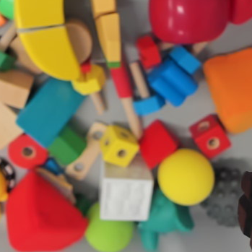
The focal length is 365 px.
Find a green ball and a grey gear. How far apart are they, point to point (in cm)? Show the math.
Green ball: at (109, 235), depth: about 42.6 cm
Grey gear: at (225, 188), depth: about 41.9 cm
Difference in the image plane: about 14.4 cm
Depth difference = 42.6 - 41.9 = 0.7 cm
Total distance = sqrt(difference in the image plane^2 + depth difference^2) = sqrt(14.4^2 + 0.7^2) = 14.4 cm
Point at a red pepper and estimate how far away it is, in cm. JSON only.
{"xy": [193, 2], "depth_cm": 31.9}
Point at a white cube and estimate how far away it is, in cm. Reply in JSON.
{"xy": [126, 191], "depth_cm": 40.8}
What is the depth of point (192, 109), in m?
0.432
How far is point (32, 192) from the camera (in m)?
0.405
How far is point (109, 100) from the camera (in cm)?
42.2
